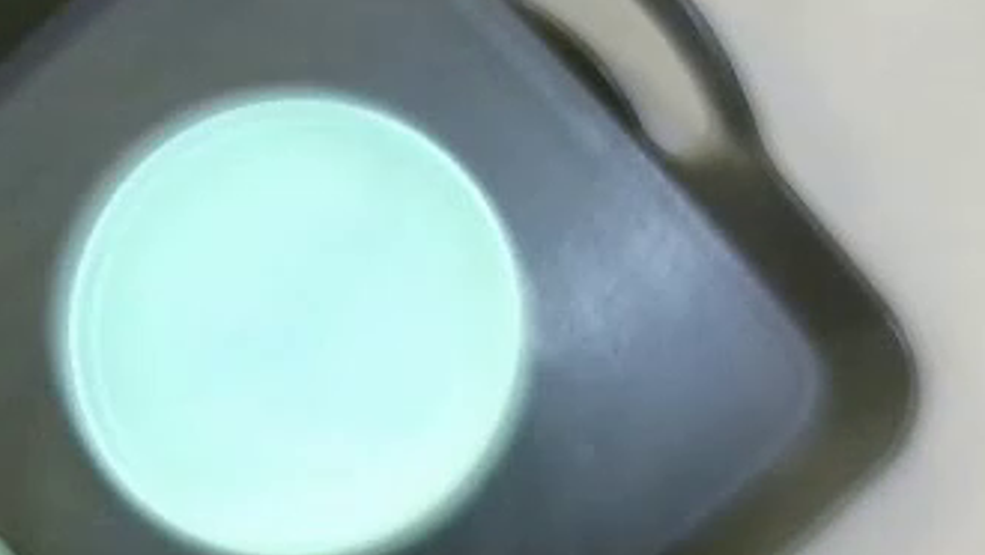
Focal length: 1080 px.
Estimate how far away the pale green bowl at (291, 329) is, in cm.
26.3
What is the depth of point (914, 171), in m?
0.295
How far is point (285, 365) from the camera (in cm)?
27.4
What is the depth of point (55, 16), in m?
0.334
